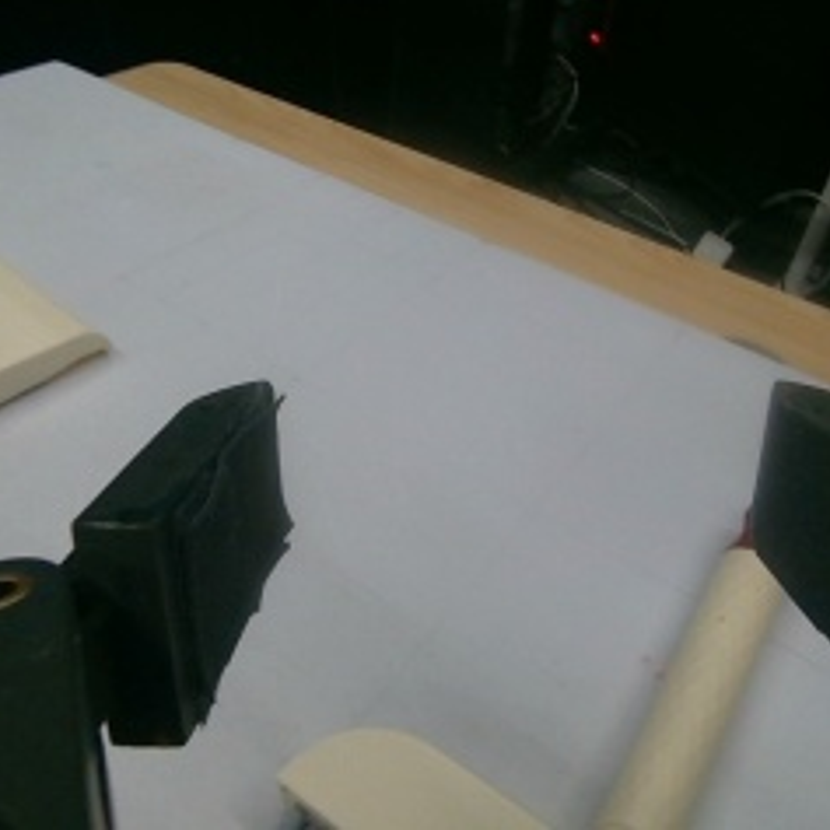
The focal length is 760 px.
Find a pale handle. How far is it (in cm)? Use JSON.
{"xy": [656, 786], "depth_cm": 19.9}
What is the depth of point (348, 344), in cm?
35.2
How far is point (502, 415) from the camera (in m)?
0.323
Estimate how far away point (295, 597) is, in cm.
25.3
